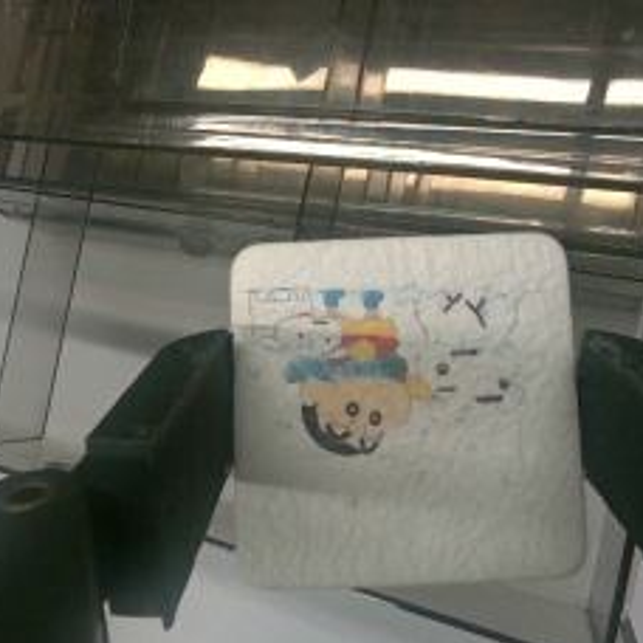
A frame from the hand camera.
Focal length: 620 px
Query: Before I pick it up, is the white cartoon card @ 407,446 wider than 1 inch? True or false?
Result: true
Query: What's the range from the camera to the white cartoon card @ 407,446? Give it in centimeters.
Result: I'd estimate 8.5 centimeters.
